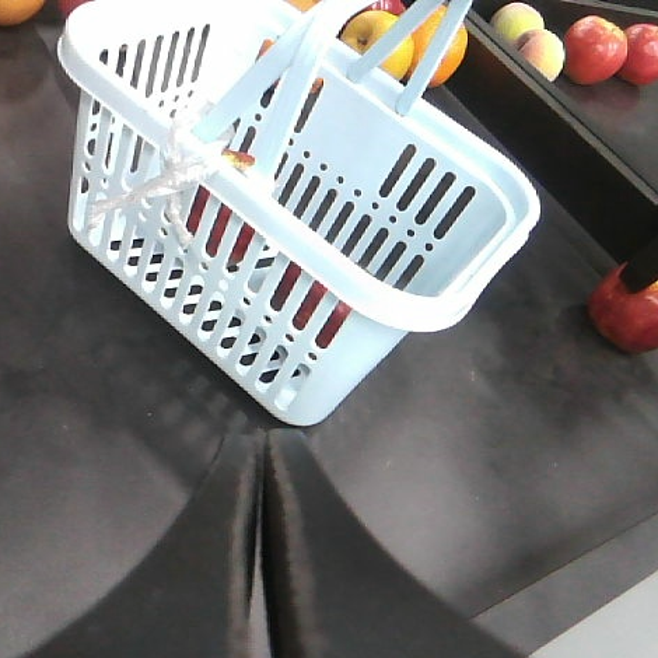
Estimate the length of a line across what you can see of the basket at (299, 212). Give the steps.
Physical size ≈ 28.8 cm
Endpoints: (69, 212), (538, 212)
Size in the image = 538 − 69 = 469 px
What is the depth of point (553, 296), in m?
0.655
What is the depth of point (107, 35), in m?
0.410
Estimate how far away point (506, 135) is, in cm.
82.5
